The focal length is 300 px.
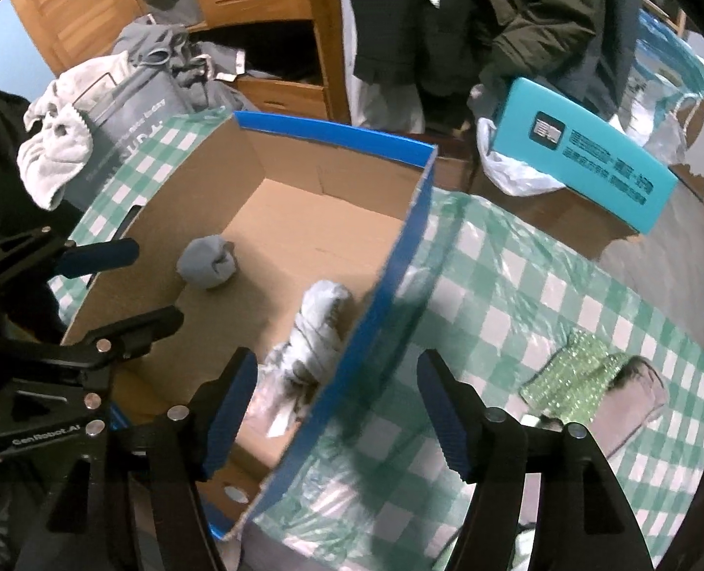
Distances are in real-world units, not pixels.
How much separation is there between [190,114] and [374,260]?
51.3cm

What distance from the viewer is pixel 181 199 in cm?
26.4

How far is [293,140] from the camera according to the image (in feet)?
0.904

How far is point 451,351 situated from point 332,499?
169 millimetres

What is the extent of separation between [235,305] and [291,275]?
68mm

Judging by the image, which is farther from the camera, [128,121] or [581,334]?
[128,121]

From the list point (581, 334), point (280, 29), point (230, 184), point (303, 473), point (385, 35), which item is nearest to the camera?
point (303, 473)

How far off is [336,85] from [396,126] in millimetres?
195

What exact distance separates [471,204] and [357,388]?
0.220 m

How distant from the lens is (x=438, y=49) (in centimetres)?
37.9

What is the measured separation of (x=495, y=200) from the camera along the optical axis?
0.540m

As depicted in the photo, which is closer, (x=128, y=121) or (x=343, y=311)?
(x=343, y=311)

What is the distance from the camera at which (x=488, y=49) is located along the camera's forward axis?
0.384 metres

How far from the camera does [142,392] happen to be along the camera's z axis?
23.7cm

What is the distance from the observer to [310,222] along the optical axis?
0.330m

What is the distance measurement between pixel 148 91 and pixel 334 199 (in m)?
0.481

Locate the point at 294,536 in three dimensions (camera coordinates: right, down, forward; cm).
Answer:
(-4.6, 22.2, 19.4)

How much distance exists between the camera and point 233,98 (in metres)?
0.759

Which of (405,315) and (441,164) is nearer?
(405,315)

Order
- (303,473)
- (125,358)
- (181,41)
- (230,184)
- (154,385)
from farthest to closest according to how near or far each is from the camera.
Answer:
(181,41), (230,184), (154,385), (303,473), (125,358)

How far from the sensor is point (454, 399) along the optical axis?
0.275ft

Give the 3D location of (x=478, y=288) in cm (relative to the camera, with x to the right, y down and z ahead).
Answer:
(12.4, 0.4, 27.7)

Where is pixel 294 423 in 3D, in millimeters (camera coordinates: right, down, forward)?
(-48, 119, 236)
